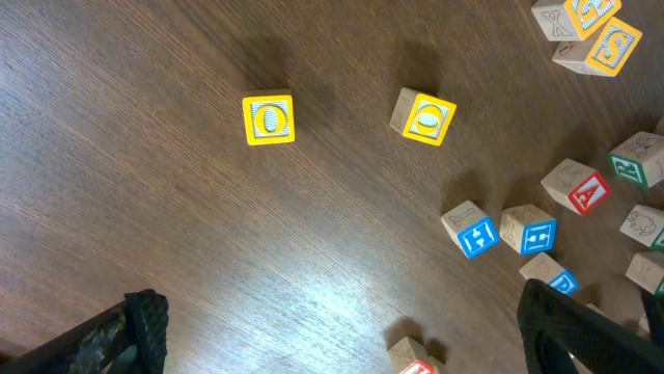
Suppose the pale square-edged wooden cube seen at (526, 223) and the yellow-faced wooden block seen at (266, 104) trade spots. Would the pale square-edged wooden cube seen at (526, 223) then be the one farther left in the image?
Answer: yes
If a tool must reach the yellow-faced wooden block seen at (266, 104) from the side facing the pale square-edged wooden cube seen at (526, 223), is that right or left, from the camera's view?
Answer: right
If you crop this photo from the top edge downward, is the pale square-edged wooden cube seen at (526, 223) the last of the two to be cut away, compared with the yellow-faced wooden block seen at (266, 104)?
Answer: yes
